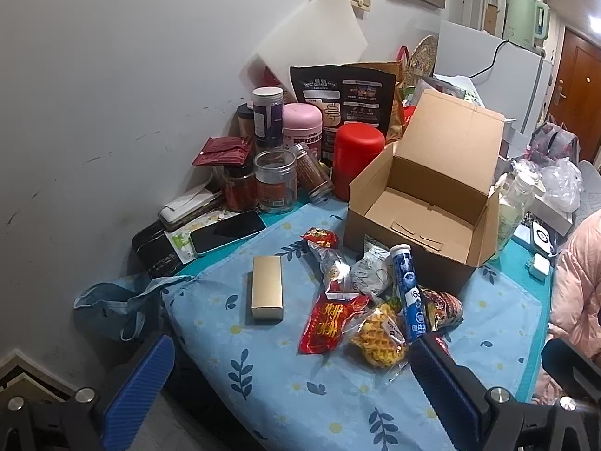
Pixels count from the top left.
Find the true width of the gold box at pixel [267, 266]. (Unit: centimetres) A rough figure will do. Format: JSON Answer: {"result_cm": 4}
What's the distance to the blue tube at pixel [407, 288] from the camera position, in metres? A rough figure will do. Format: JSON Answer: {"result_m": 0.37}
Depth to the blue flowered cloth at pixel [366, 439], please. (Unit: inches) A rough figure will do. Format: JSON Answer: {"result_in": 11}
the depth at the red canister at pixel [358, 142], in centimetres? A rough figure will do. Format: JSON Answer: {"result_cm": 50}
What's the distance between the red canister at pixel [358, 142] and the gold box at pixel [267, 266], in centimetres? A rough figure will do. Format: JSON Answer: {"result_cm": 29}
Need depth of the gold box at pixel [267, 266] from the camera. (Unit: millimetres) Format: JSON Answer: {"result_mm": 442}
